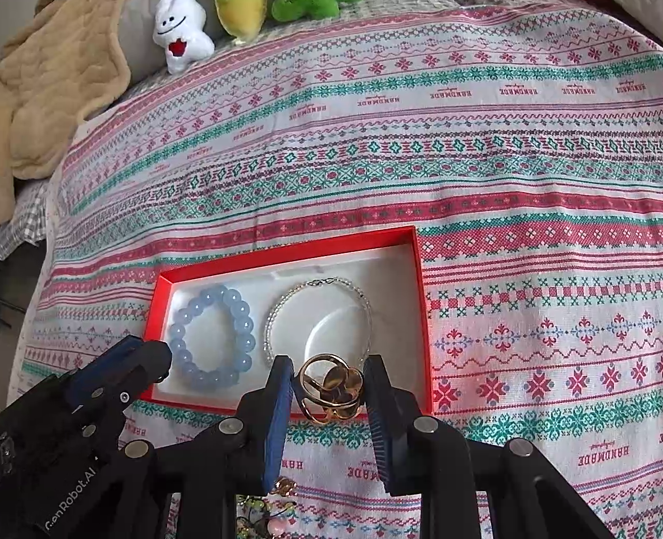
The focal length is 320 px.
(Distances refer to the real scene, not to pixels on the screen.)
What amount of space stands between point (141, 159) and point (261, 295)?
0.347 meters

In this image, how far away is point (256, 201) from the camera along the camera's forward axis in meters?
0.264

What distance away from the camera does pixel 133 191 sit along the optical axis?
347 mm

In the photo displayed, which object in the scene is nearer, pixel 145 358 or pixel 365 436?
pixel 145 358

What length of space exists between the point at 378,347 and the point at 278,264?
0.080m

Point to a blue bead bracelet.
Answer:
(241,318)

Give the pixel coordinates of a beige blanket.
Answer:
(40, 90)

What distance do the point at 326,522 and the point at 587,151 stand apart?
346mm

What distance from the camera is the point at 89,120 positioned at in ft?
1.619

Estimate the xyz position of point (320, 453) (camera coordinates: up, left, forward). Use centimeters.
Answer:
(-11.1, 0.7, 17.0)

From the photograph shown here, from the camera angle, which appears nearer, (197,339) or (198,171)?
(197,339)

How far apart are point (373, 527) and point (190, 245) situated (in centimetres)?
27.2

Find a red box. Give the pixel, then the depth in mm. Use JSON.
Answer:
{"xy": [421, 298], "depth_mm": 142}

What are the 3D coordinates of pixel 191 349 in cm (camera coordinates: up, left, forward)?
(-5.3, 9.3, 19.2)

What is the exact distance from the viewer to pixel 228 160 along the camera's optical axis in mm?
300

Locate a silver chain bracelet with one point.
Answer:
(277,309)

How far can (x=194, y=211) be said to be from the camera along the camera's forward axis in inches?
11.34

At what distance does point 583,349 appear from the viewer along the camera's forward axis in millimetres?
144

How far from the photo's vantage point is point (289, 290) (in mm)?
189

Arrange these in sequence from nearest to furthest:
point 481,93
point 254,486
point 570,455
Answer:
point 254,486 < point 570,455 < point 481,93

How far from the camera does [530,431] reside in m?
0.137
